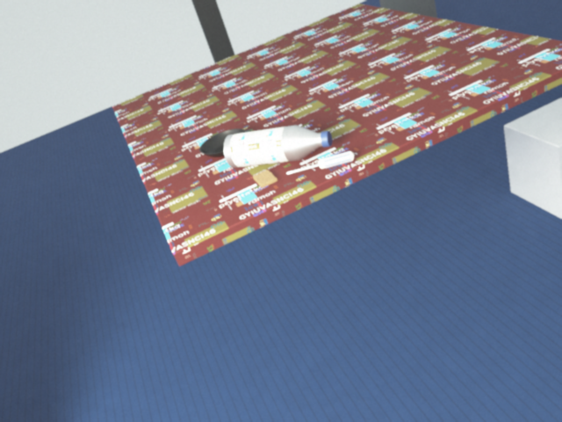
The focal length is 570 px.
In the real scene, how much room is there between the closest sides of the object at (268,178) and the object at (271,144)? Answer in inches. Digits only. 0.7
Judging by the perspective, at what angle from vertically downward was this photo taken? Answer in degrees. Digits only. 60
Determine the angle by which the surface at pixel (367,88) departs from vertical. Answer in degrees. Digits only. 90
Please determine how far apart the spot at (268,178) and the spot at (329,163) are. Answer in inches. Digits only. 4.8
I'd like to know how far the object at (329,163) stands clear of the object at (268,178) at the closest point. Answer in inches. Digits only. 0.8
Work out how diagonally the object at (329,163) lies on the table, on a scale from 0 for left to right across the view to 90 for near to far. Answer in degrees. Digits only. 0
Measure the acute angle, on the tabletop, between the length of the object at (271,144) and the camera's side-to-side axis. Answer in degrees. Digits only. 18
